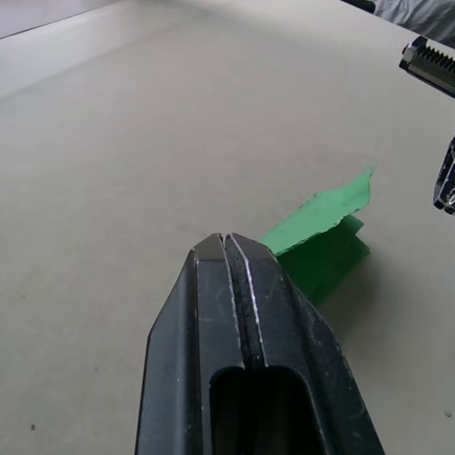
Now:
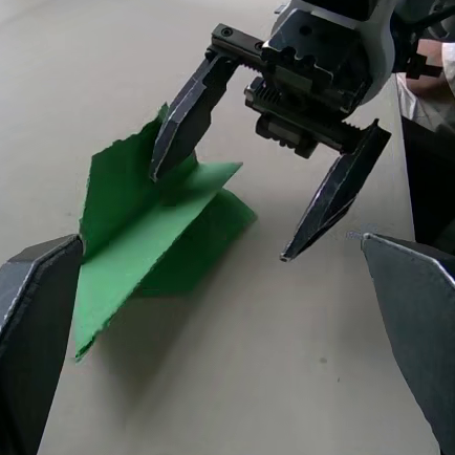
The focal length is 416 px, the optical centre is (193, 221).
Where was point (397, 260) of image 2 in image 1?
on the gripper
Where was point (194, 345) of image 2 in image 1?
hidden
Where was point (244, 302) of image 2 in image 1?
[361, 333]
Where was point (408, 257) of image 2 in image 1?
on the gripper
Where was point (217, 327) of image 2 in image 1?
hidden
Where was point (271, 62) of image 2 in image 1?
moved
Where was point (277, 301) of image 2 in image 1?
[396, 337]
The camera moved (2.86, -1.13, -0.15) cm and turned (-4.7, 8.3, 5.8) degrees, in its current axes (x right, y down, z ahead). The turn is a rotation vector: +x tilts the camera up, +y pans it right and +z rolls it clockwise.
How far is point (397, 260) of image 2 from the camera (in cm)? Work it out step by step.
Same point in image 1: it moves with the camera, so can't triangulate
Depth by eye ≈ 8.8 cm
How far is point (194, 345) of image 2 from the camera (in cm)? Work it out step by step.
Same point in image 1: hidden, so can't triangulate
Depth by eye ≈ 18.7 cm
